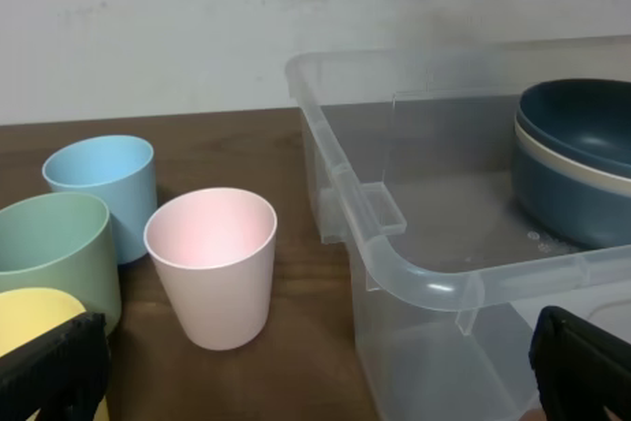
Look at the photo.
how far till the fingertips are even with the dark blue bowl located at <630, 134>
29.4 centimetres ahead.
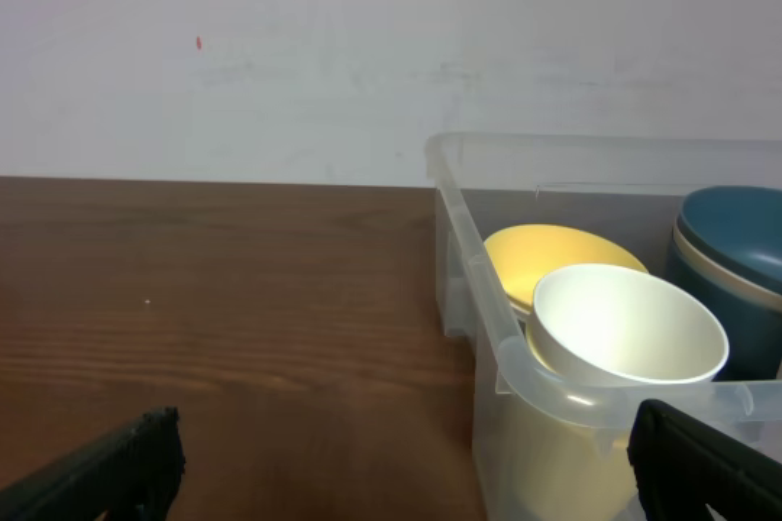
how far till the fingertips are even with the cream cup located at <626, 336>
10.6 centimetres ahead.
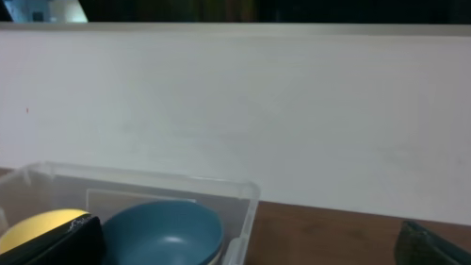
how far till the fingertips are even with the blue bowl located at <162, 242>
27.0 centimetres ahead.
